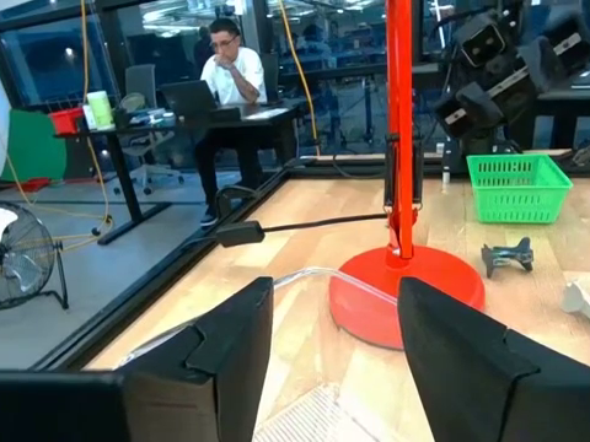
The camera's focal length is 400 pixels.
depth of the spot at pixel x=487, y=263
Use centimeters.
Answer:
43.9 cm
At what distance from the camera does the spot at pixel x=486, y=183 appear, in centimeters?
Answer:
64.2 cm
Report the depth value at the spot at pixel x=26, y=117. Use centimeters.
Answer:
364.7 cm
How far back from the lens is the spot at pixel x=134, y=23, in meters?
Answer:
3.513 m
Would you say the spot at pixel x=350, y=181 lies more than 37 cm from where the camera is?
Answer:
yes
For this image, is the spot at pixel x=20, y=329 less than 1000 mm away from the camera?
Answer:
no
